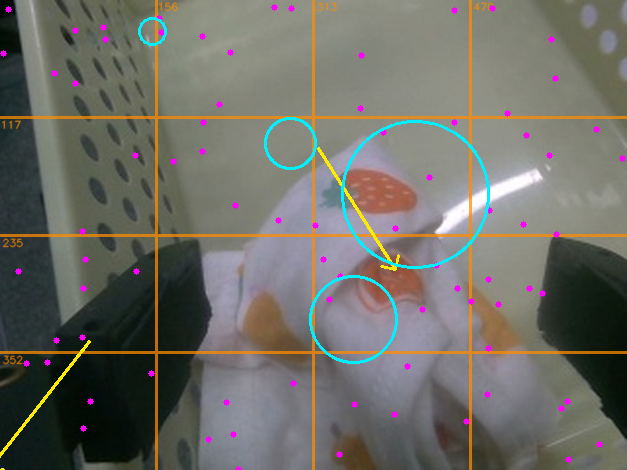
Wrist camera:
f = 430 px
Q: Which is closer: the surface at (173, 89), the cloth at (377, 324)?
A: The cloth at (377, 324) is in front.
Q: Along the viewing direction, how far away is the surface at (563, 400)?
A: Its depth is about 15.2 cm.
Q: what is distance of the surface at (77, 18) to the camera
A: Depth: 15.6 cm.
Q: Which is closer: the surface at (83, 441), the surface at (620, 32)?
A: The surface at (83, 441), it seems.
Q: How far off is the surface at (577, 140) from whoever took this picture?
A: About 18.0 cm from the camera.
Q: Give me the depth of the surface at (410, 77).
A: The surface at (410, 77) sits about 20.1 cm away.
